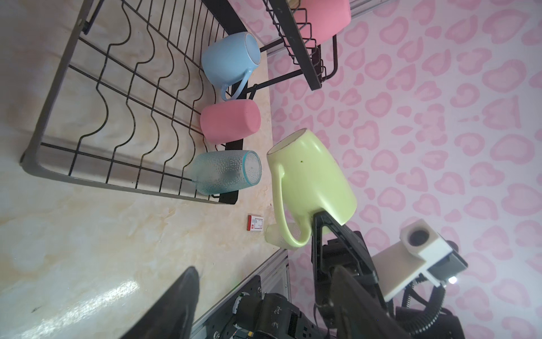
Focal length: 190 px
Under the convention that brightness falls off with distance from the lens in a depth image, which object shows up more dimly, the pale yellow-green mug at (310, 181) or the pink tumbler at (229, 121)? the pink tumbler
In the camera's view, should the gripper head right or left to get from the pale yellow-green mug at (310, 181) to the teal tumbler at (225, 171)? left
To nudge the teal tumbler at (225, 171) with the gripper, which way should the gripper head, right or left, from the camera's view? left
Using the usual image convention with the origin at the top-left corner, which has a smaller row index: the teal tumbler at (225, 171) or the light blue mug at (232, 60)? the light blue mug
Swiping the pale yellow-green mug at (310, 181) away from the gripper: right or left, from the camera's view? right
